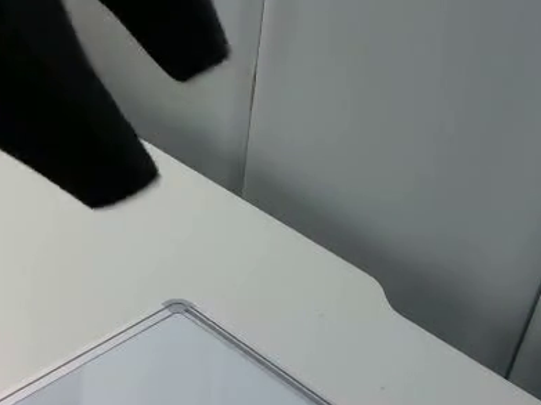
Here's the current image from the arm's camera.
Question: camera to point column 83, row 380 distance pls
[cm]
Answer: About 70.0 cm.

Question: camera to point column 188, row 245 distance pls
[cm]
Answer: About 90.2 cm.

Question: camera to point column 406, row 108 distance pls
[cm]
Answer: About 85.7 cm.

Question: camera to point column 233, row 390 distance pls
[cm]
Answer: About 71.5 cm.

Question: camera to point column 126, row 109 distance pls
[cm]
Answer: About 117.8 cm.

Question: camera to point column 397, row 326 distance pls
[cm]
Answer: About 83.3 cm.

